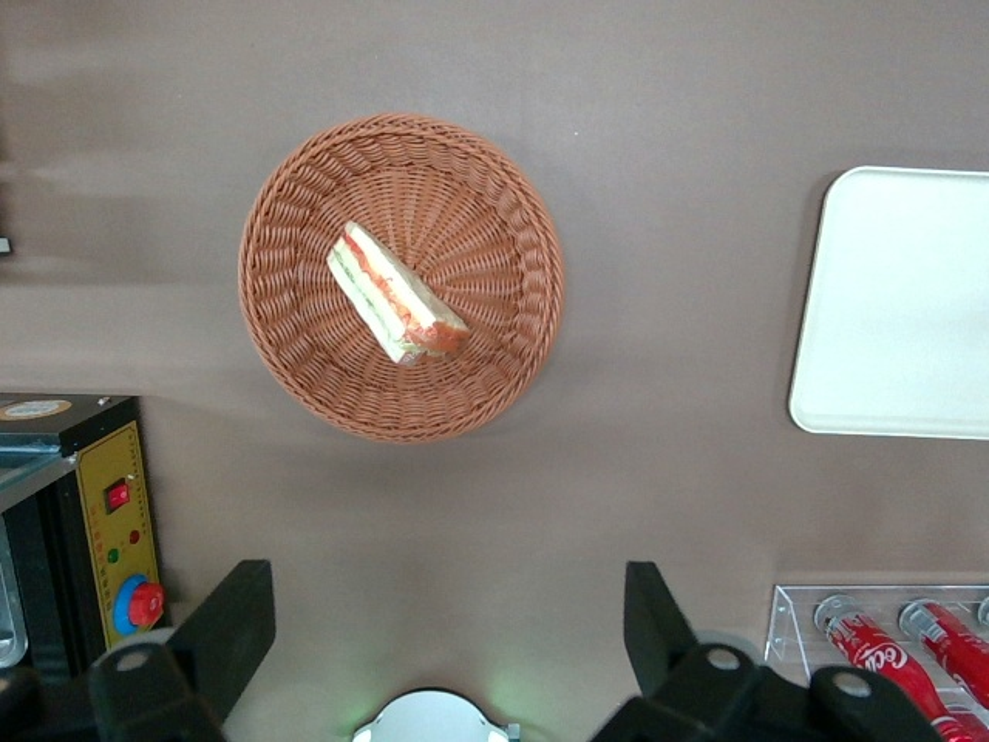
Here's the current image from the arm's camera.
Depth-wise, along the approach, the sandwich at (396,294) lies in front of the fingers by 0.348 metres.
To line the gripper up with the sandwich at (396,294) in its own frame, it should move 0.070 metres left and 0.066 metres up.
